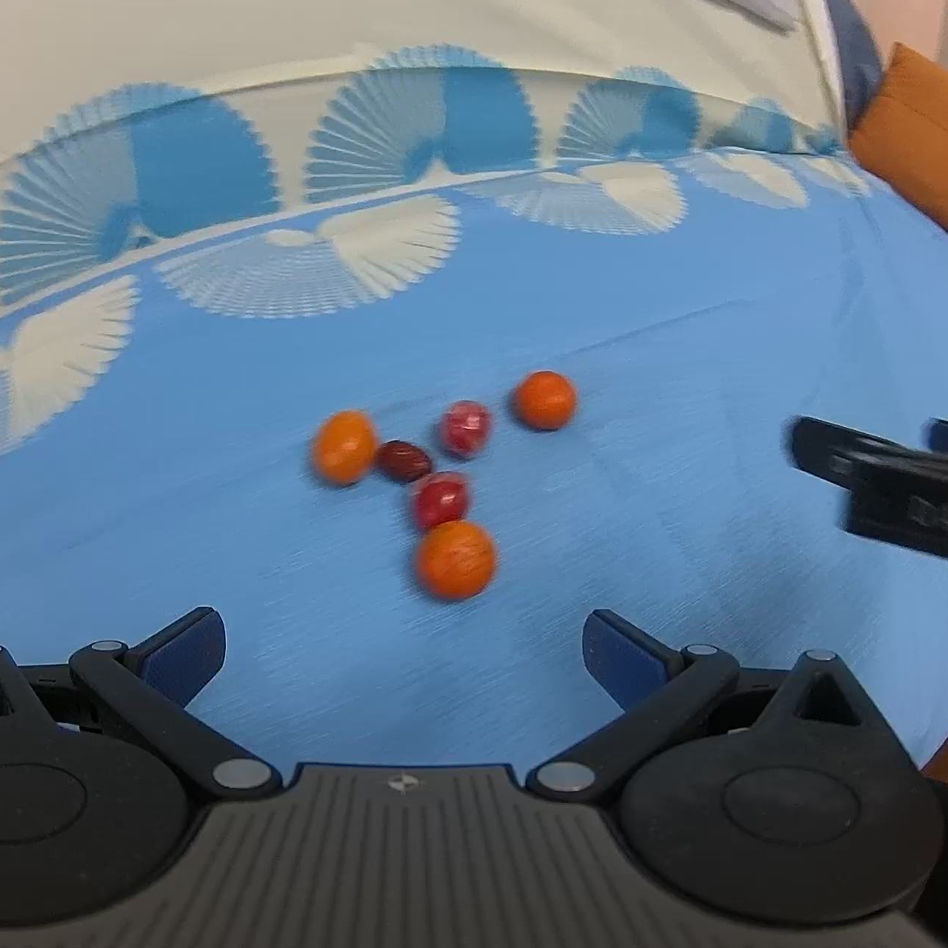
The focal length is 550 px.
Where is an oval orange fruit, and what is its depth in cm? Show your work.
Position in the image: (454, 558)
Edges: (415, 560), (495, 560)
Apparent size = 495 − 415 = 80 px
Real size ≈ 3.8 cm
Distance = focal length × real size / apparent size = 550 × 3.8 / 80 = 26.1 cm
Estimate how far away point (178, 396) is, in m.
0.355
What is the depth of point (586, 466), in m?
0.311
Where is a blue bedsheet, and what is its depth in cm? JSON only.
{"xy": [43, 524], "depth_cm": 29.8}
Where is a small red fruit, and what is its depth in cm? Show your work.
Position in the image: (442, 495)
Edges: (413, 508), (468, 488)
Apparent size = √((468 − 413)² + (508 − 488)²) = 59 px
Real size ≈ 3.0 cm
Distance = focal length × real size / apparent size = 550 × 3.0 / 59 = 28.0 cm
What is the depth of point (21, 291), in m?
0.388
